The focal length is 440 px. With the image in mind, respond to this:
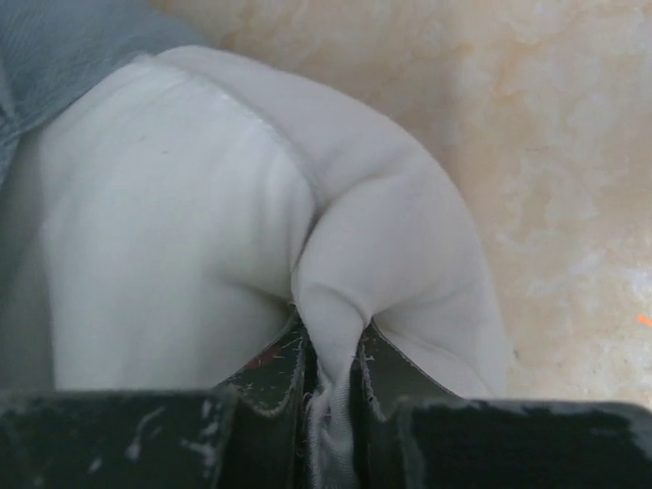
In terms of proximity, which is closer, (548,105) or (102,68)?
(102,68)

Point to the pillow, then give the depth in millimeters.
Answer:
[171, 233], 183 millimeters

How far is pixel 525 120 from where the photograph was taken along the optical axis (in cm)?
25.9

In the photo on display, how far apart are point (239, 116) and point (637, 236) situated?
0.23m

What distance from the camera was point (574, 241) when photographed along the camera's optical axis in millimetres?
254

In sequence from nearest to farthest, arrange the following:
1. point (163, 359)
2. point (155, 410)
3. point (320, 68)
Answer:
point (155, 410)
point (163, 359)
point (320, 68)

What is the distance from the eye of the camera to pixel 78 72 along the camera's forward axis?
0.665 ft

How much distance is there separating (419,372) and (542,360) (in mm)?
225

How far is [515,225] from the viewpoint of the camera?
0.27 metres

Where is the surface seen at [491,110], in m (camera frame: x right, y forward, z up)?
(0.103, 0.267, 0.083)

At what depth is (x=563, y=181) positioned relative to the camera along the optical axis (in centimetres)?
25.3

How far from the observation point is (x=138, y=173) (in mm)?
189

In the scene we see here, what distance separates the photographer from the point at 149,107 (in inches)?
7.52

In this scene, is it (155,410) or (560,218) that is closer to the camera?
(155,410)

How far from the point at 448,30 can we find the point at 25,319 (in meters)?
0.28

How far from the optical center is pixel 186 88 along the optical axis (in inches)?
7.30

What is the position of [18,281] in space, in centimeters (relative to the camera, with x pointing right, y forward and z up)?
(-14.0, 20.6, -1.7)

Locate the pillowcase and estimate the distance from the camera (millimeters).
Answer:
[171,204], 183 millimeters

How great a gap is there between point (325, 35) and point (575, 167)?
18.9 cm
